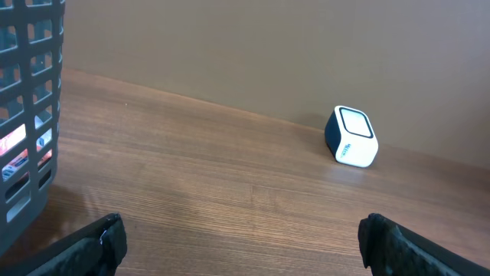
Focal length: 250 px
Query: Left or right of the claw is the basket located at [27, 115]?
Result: left
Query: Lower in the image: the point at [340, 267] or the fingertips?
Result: the point at [340, 267]
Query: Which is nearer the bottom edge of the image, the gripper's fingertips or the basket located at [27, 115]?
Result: the gripper's fingertips
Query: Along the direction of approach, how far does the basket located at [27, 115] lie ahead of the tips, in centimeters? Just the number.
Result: 9.8
